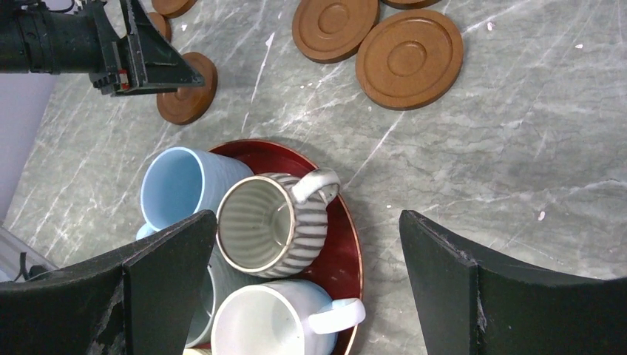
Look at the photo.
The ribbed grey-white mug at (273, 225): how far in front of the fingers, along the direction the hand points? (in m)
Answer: roughly 0.100 m
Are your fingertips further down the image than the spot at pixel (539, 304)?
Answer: no
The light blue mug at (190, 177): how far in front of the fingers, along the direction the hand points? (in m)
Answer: roughly 0.151 m
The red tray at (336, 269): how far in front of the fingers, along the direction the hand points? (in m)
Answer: roughly 0.057 m
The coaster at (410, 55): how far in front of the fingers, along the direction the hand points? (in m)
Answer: roughly 0.231 m
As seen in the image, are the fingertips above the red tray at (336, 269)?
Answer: yes
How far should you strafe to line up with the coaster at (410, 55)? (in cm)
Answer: right 10.1 cm
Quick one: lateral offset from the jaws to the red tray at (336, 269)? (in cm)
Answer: right 2.3 cm
